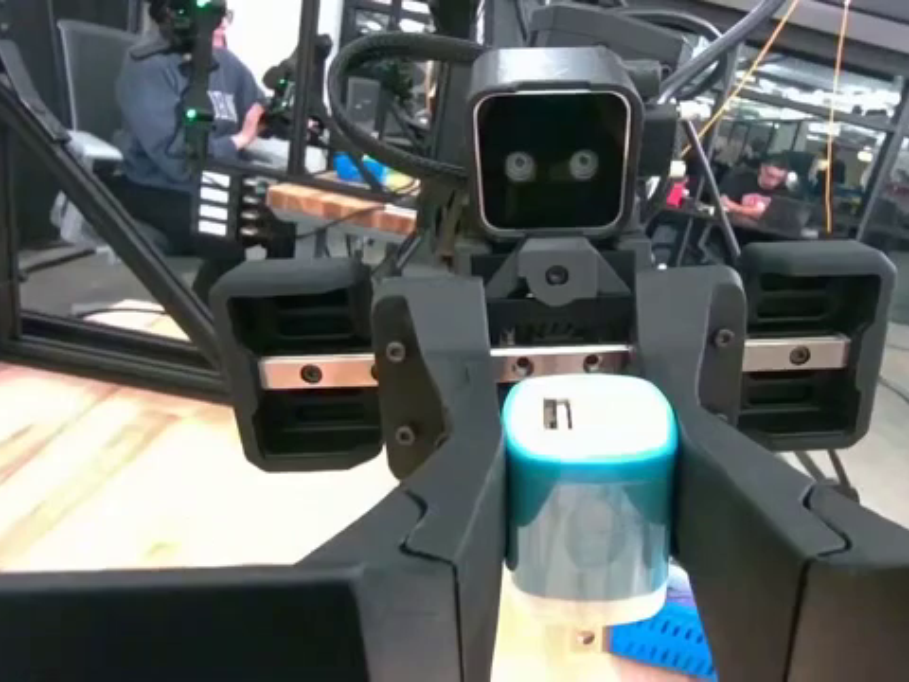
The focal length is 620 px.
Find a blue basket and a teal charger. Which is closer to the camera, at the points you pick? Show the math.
Blue basket: at (661, 641), depth ≈ 36.0 cm
Teal charger: at (589, 423), depth ≈ 9.9 cm
Depths: 9.9 < 36.0
Closer to the camera: teal charger
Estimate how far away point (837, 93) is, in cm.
426.8
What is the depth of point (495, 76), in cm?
15.8
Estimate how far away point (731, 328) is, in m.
0.147
